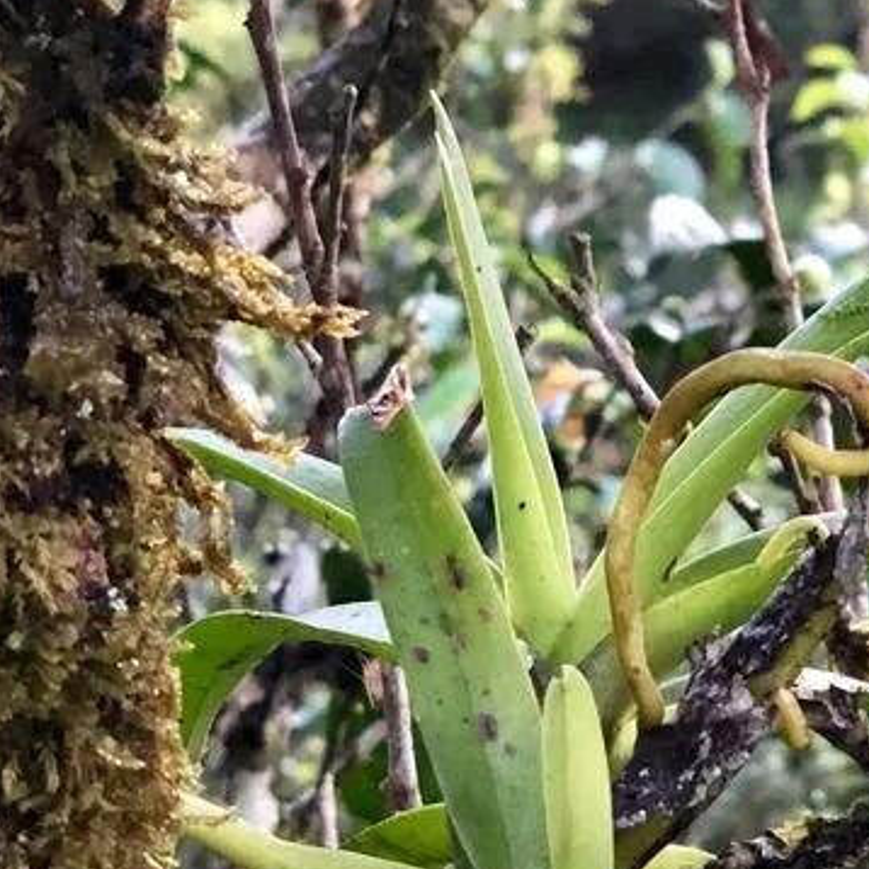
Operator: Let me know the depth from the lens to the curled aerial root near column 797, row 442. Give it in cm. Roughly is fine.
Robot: 37 cm.
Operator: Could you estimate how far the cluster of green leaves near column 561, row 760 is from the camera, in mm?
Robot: 364 mm.
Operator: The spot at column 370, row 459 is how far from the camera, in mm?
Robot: 365 mm.
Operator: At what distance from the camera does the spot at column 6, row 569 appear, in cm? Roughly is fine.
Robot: 35 cm.
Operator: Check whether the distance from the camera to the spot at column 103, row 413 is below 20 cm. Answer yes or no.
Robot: No.
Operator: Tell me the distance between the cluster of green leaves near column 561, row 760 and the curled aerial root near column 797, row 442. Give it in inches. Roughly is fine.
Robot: 2 in.
